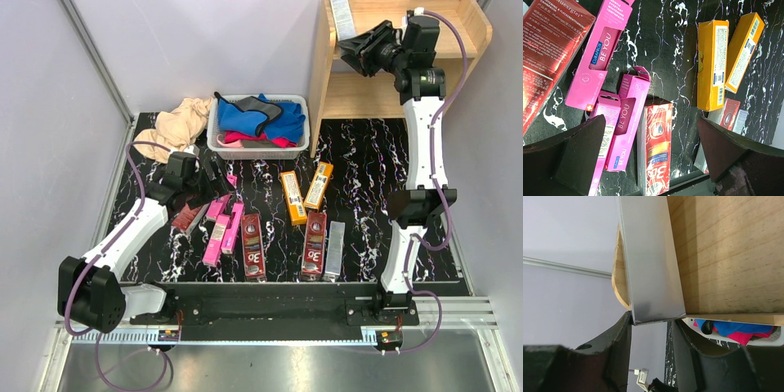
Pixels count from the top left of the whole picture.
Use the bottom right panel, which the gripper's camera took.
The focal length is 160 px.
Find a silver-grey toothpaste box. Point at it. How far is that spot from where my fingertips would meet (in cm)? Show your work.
Where the fingertips would meet: at (653, 316), depth: about 14.9 cm
Silver-grey toothpaste box: at (649, 256), depth: about 11.7 cm
Ahead = object depth - fingertip depth = 11.7 - 14.9 = -3.2 cm
Right of the fingertips: about -0.3 cm
Down from the fingertips: about -4.8 cm
Total distance = sqrt(ahead^2 + right^2 + down^2) = sqrt((-3.2)^2 + (-0.3)^2 + (-4.8)^2) = 5.8 cm
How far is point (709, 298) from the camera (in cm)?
10.9
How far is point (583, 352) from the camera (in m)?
0.062
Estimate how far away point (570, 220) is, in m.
0.424
